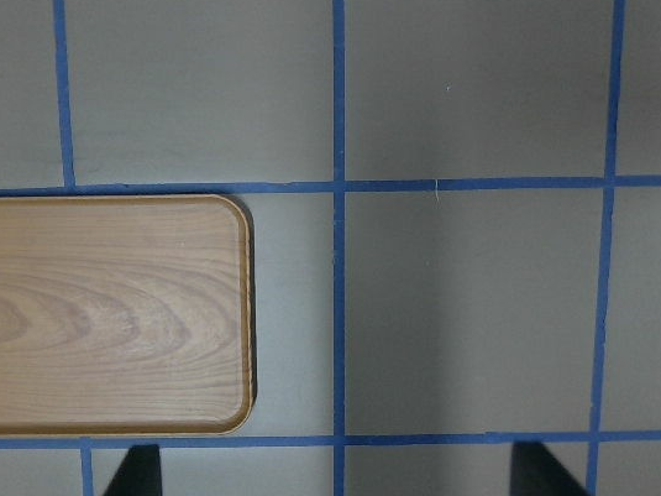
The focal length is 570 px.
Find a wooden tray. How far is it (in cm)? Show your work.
Pixel: (74, 316)
Endpoints: (78, 198), (81, 433)
Size in pixels = sqrt((81 - 78)^2 + (433 - 198)^2) = 235 px
Physical size ≈ 22.2 cm
Depth = focal length * physical size / size in pixels = 570 * 22.2 / 235 = 53.8 cm
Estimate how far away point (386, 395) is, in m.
0.54
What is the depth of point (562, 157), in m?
0.51
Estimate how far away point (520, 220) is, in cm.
51.5
